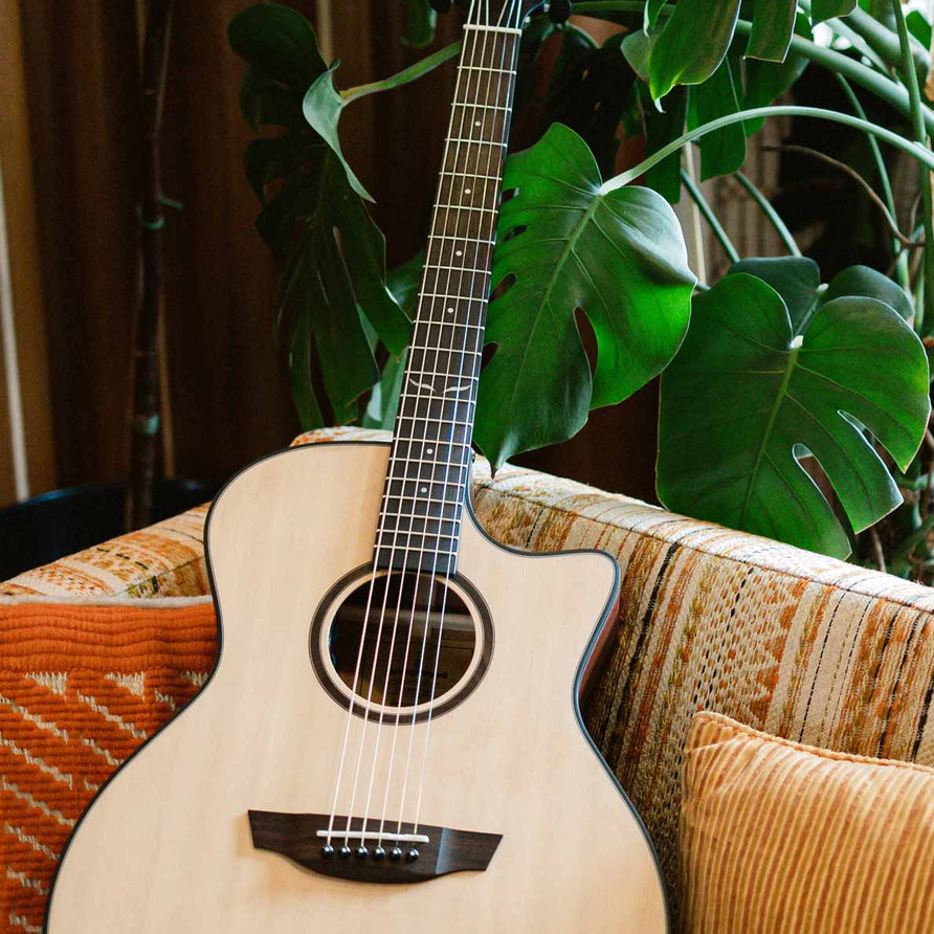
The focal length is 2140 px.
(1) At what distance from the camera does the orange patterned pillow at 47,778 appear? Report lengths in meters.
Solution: 1.593 meters
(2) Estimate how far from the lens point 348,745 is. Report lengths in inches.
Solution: 60.5 inches
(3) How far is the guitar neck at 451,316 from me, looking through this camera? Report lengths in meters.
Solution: 1.681 meters
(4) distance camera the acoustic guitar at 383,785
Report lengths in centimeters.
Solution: 151.6 centimeters
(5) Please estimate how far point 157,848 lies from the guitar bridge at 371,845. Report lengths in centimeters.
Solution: 15.4 centimeters
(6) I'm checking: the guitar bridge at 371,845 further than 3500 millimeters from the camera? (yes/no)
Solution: No
